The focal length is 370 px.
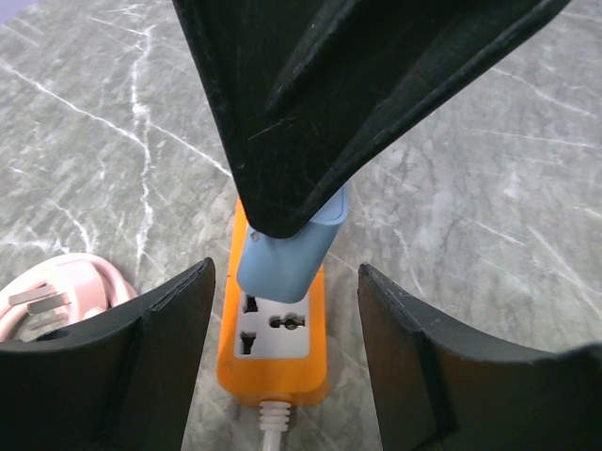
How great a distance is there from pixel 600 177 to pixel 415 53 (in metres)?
0.25

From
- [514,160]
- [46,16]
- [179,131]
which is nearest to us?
[514,160]

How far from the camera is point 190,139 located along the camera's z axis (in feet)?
0.96

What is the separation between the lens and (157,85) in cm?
34.0

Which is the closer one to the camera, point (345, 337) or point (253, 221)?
point (253, 221)

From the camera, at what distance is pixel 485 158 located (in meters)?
0.26

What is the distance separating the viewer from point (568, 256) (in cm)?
21.1

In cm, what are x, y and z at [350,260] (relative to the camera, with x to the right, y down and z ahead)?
(3.0, 2.0, 22.0)

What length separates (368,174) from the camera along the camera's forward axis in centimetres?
25.8

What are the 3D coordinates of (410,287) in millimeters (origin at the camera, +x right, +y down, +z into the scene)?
(63, 34, 208)

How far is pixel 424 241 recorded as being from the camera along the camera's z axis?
0.735ft

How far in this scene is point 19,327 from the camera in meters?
0.21

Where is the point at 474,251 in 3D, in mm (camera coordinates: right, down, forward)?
(104, 14, 217)

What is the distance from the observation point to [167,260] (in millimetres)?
231

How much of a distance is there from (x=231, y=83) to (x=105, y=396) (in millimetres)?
64

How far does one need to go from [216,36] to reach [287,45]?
1.2cm

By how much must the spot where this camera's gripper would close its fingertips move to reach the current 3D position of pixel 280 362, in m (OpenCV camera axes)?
(-0.002, 0.041, 0.011)

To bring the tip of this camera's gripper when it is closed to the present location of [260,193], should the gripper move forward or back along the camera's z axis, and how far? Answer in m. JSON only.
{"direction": "back", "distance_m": 0.062}

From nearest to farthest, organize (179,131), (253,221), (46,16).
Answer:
(253,221) → (179,131) → (46,16)

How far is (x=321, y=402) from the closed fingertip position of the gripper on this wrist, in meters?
0.07

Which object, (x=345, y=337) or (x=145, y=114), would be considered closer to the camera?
(x=345, y=337)

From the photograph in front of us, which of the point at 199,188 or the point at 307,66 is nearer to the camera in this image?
the point at 307,66

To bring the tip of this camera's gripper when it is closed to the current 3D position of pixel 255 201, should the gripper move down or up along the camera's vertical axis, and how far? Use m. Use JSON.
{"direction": "up", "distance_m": 0.024}

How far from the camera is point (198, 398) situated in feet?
0.60

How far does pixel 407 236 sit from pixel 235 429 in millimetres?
143

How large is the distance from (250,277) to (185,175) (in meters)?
0.17

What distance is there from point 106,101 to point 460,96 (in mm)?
308
